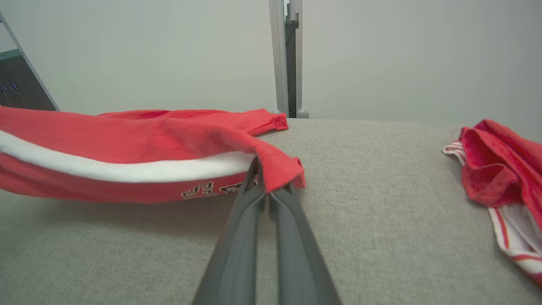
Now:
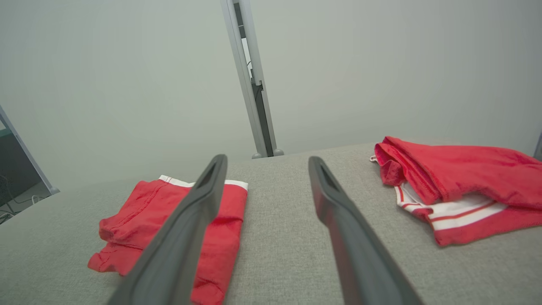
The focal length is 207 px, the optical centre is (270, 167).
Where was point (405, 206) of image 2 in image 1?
[521, 260]
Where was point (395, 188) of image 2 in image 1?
[490, 211]
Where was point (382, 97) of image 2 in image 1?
[456, 63]
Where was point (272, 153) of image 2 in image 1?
[294, 113]
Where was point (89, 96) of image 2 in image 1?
[88, 10]
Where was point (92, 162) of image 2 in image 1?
[95, 91]
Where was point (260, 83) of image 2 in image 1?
[296, 17]
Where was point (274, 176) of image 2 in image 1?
[292, 149]
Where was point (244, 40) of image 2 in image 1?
out of view
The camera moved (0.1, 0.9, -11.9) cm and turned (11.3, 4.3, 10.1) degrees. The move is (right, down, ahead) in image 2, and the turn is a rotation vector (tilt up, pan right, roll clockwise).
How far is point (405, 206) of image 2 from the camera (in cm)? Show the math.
In image 1: (521, 260)
Lens distortion: too large to triangulate
Depth ≈ 24.2 cm
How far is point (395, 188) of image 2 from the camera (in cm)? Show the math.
In image 1: (490, 211)
Lens distortion: too large to triangulate
Depth ≈ 28.8 cm
